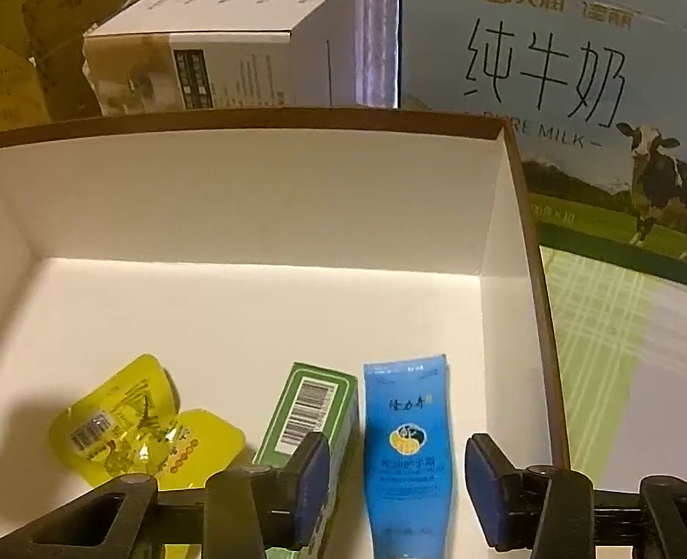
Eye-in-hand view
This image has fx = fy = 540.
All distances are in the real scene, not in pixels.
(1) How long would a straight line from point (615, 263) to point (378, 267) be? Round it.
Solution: 16 cm
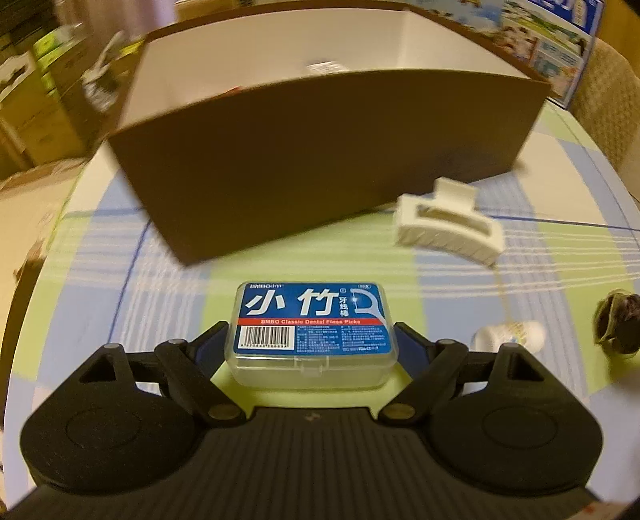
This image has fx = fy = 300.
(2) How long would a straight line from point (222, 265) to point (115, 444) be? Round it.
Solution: 16 cm
